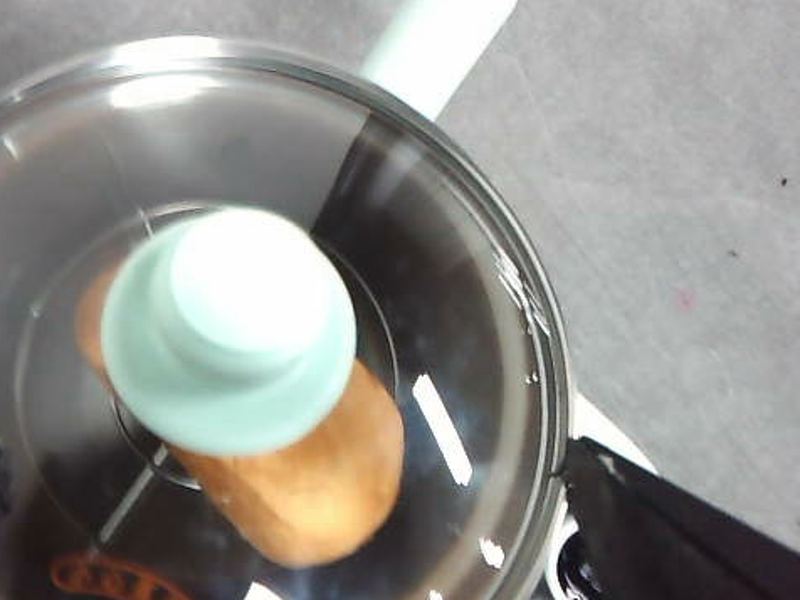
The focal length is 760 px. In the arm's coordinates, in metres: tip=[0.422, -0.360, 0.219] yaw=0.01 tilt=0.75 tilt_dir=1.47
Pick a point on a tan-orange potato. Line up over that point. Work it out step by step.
Tan-orange potato: at (310, 466)
Spot straight below the gripper: (272, 497)
Gap right in the image ≈ 0.008 m
Gap up in the image ≈ 0.006 m
Image right, in the arm's axes = (cos(yaw), sin(yaw)) = (cos(0.01), sin(0.01)) = (1.000, 0.010)
Image up, in the arm's axes = (-sin(yaw), cos(yaw)) = (-0.010, 1.000)
Move = gap right * image right + gap up * image up = 0.008 * (1.000, 0.010) + 0.006 * (-0.010, 1.000) = (0.008, 0.006) m
Goal = tip + move = (0.422, -0.360) + (0.008, 0.006) = (0.430, -0.354) m
Distance to move = sqrt(0.008^2 + 0.006^2) = 0.010 m
Lined up to begin with (within 0.02 m)? 0.010 < 0.02, so yes
